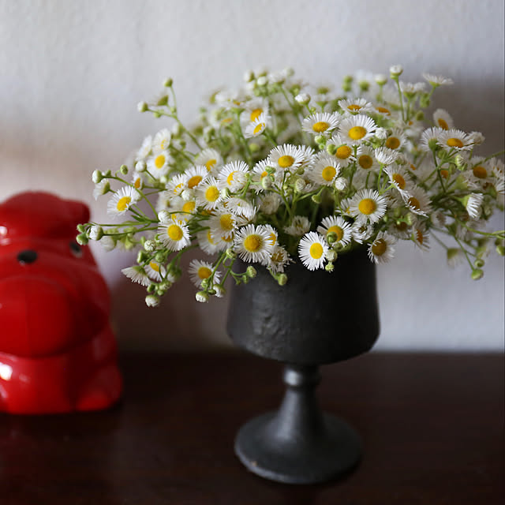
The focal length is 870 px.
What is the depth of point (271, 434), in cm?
49.2
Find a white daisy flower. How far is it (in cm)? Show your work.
Pixel: (253, 244)
Opposite edges: (239, 229), (267, 259)
Span in pixels = √((267 − 239)² + (259 − 229)²) = 41 px
Real span ≈ 2.0 cm
Depth = focal length × real span / span in pixels = 870 × 2.0 / 41 = 42.4 cm
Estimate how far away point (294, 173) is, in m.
0.409
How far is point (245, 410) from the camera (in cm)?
53.1
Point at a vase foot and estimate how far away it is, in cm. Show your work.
Pixel: (298, 451)
Opposite edges: (235, 448), (360, 453)
Span in pixels = √((360 − 235)² + (453 − 448)²) = 125 px
Real span ≈ 6.9 cm
Depth = focal length × real span / span in pixels = 870 × 6.9 / 125 = 48.0 cm
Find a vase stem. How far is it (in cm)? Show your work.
Pixel: (299, 406)
Opposite edges: (297, 443), (302, 366)
Span in pixels = √((302 − 297)² + (443 − 366)²) = 77 px
Real span ≈ 4.3 cm
Depth = focal length × real span / span in pixels = 870 × 4.3 / 77 = 48.6 cm
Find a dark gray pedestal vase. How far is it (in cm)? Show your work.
Pixel: (303, 348)
Opposite edges: (289, 482), (317, 271)
Span in pixels = √((317 − 289)² + (482 − 271)²) = 213 px
Real span ≈ 11.2 cm
Depth = focal length × real span / span in pixels = 870 × 11.2 / 213 = 45.7 cm
